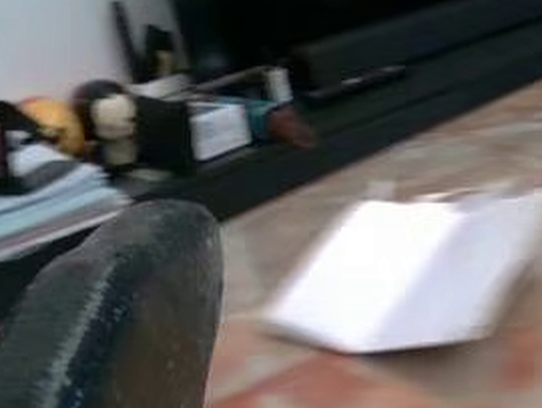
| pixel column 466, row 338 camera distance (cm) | 27.1 |
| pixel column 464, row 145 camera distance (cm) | 52.2 |
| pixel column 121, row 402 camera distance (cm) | 6.7 |
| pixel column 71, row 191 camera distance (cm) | 107.1 |
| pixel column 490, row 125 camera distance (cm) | 55.1 |
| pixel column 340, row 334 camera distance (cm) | 31.0 |
